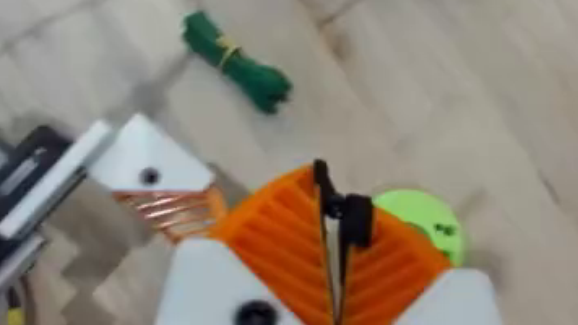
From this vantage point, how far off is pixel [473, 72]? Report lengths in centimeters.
Maybe 48.0 cm.

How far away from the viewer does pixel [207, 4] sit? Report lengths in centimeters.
It's about 49.9 cm away.

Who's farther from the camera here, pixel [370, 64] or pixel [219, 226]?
I'd go with pixel [370, 64].

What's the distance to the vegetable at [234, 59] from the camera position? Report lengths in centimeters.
Around 46.8 cm.

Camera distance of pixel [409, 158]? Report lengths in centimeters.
Depth: 47.3 cm.

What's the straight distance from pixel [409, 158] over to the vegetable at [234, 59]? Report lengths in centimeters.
Approximately 15.9 cm.

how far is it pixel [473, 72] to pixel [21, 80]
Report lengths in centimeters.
I'd say 36.8 cm.

